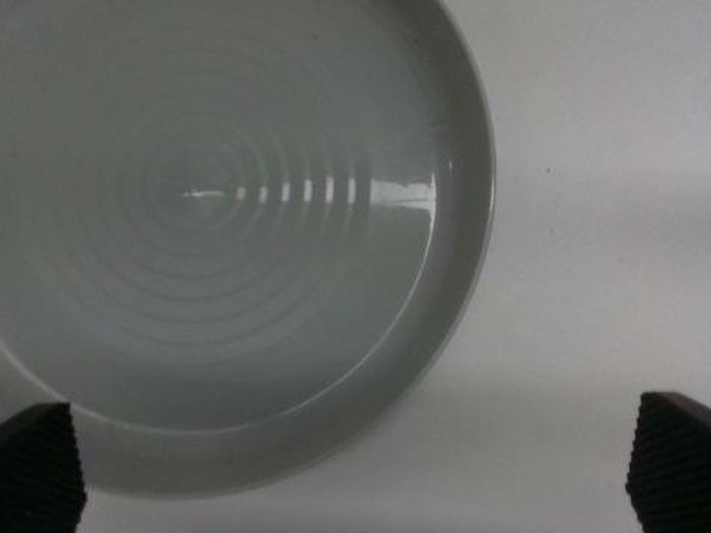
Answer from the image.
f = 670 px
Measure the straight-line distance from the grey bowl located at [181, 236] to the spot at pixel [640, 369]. Straight line: 14.6 centimeters.
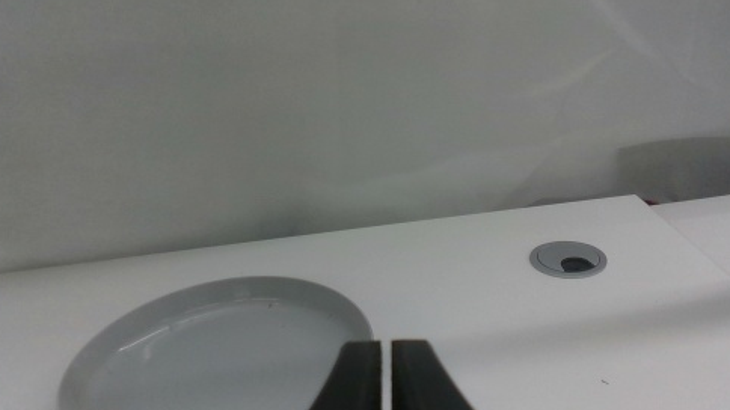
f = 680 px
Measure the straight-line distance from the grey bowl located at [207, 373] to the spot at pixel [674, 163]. Straight line: 50.3 centimeters.
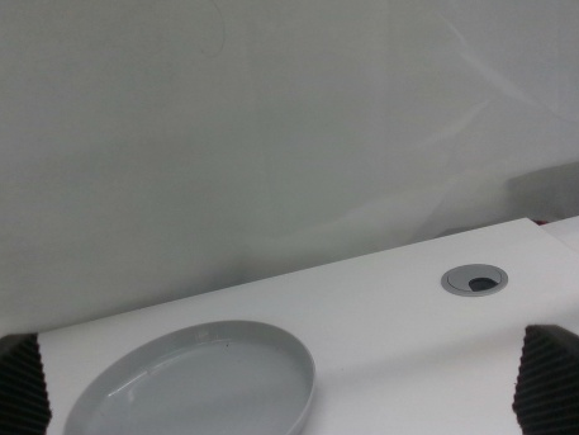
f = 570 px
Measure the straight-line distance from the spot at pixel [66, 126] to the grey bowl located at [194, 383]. Straight line: 27.5 centimeters.
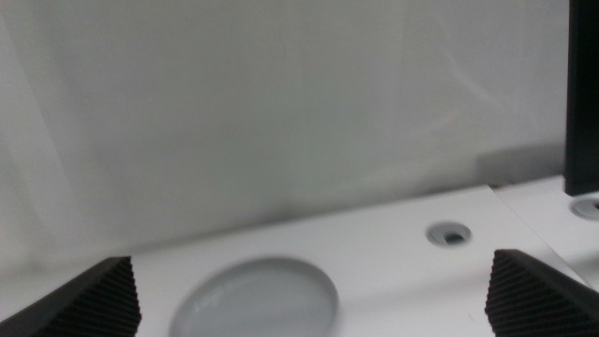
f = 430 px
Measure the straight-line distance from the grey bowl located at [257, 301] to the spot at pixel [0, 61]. Straight line: 42.3 centimeters.
